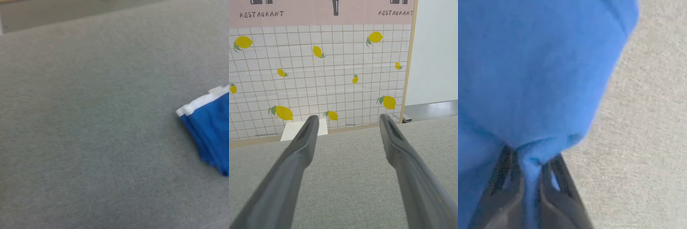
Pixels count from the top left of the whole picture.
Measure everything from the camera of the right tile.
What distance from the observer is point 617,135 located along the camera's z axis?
0.198 m

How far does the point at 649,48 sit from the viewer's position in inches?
7.95

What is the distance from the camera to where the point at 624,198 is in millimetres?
212

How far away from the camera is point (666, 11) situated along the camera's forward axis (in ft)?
0.672

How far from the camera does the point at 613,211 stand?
0.207 meters

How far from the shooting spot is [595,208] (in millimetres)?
198
